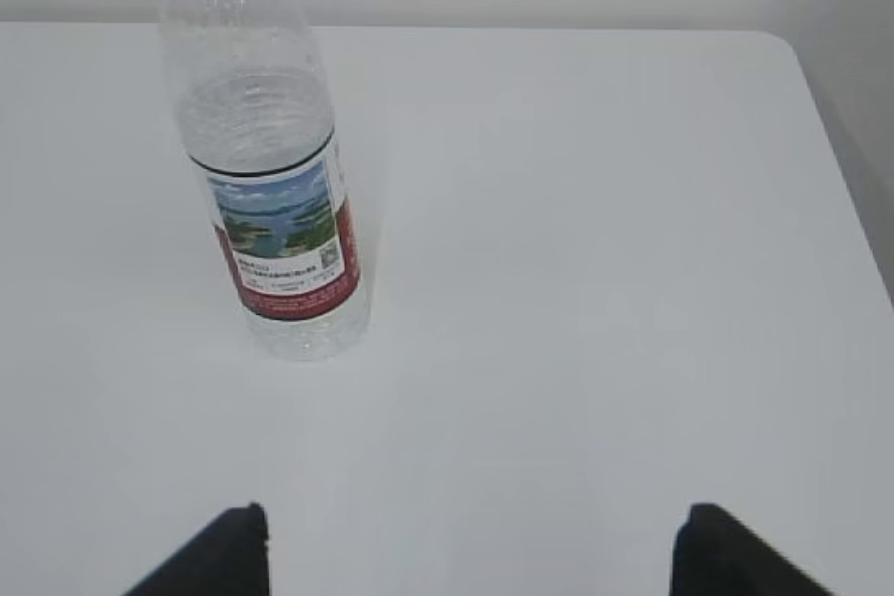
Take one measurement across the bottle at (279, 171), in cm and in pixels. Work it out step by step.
Real size ≈ 5.8 cm
Opposite edges: (201, 187), (340, 160)
Apparent size = √((340 − 201)² + (187 − 160)²) = 142 px
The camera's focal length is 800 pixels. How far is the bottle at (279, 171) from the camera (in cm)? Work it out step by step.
Depth = focal length × real size / apparent size = 800 × 5.8 / 142 = 32.7 cm
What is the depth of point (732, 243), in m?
0.476
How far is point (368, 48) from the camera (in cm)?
59.8
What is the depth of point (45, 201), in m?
0.495
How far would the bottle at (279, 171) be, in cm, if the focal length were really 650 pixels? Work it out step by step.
Depth = focal length × real size / apparent size = 650 × 5.8 / 142 = 26.5 cm
